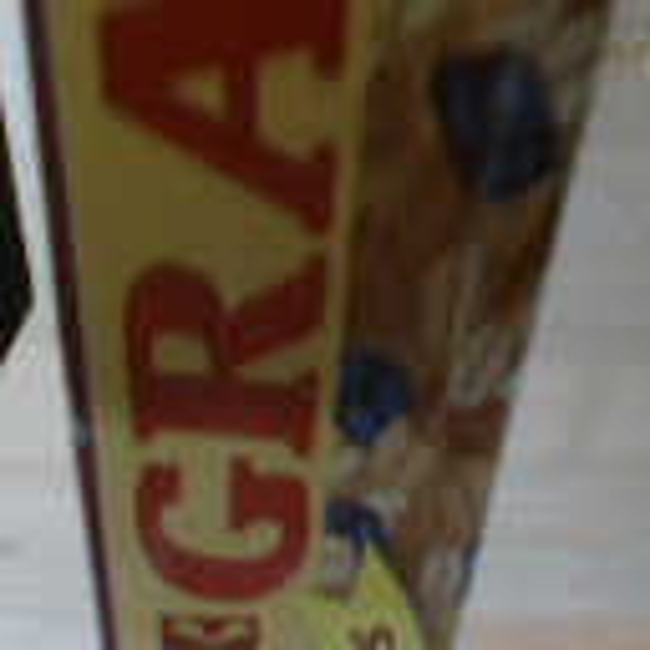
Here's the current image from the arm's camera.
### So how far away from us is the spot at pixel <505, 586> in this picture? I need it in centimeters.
~26.8 cm

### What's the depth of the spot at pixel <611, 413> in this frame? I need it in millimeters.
~227 mm

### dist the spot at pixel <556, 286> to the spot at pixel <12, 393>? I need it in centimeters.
~17.4 cm

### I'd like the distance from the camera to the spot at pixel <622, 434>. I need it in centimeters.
~23.2 cm

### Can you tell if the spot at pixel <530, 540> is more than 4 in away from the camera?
Yes

